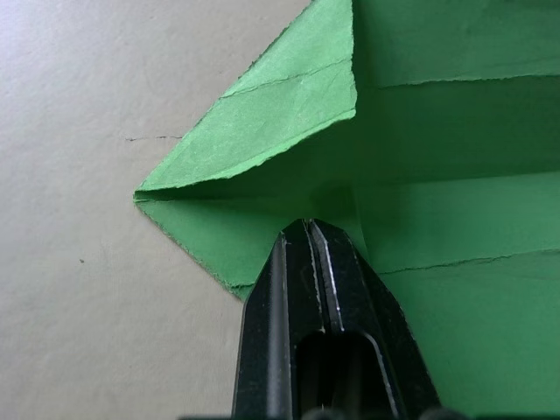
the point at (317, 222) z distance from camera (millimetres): 88
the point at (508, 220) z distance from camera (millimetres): 106
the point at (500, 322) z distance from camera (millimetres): 92
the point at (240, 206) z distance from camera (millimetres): 104
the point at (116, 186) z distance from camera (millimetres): 111
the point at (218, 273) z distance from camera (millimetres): 97
